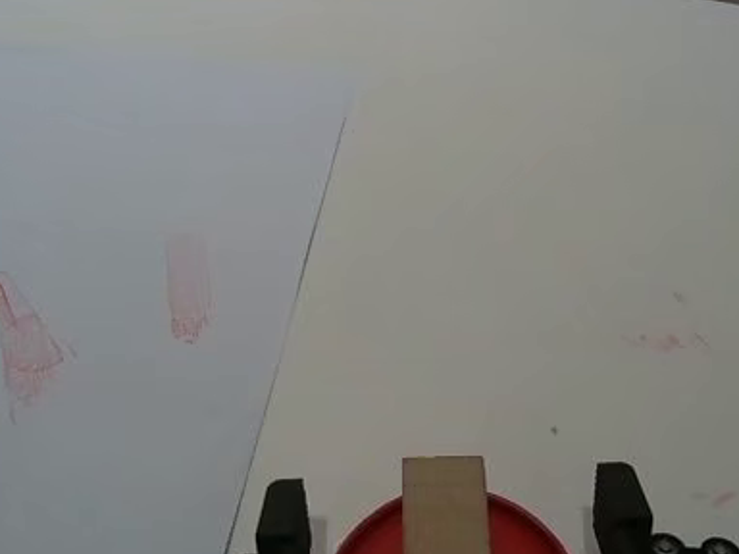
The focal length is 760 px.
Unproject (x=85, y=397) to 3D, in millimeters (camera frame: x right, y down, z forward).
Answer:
(-81, 35, 224)

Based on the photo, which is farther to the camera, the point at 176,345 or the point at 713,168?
the point at 713,168

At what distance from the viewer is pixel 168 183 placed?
0.26m

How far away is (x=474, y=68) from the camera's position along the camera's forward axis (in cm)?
29.4

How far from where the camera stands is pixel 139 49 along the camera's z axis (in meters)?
0.30

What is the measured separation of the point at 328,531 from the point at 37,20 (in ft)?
0.75

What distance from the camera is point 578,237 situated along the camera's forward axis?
0.824ft

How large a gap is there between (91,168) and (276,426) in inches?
4.55

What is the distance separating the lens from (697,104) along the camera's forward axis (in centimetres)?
28.3

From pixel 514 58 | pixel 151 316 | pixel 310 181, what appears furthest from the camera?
pixel 514 58

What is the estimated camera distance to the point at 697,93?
0.940 feet

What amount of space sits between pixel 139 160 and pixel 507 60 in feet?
0.47

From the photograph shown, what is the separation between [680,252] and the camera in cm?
24.7

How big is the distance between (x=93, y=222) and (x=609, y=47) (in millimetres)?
207

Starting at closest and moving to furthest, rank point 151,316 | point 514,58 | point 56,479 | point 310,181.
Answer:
point 56,479 < point 151,316 < point 310,181 < point 514,58

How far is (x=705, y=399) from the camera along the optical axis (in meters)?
0.22

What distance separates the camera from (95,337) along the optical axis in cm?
23.4

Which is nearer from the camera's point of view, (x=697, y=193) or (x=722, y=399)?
(x=722, y=399)

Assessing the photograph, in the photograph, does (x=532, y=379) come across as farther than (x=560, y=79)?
No

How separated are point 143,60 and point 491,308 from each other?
0.16 metres

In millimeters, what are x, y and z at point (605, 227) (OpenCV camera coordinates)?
(81, -17, 253)

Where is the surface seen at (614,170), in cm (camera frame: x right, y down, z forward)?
(8.8, -3.8, 26.6)

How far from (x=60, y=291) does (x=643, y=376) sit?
0.18 metres
